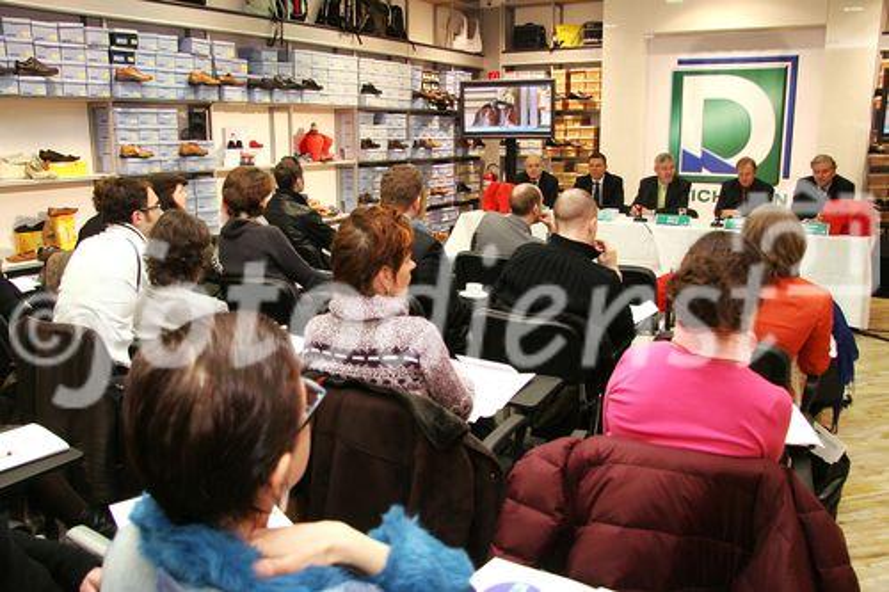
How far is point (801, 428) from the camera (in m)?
1.951
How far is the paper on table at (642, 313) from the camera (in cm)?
328.6
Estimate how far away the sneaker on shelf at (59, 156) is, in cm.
460.2
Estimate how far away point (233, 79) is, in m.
5.562
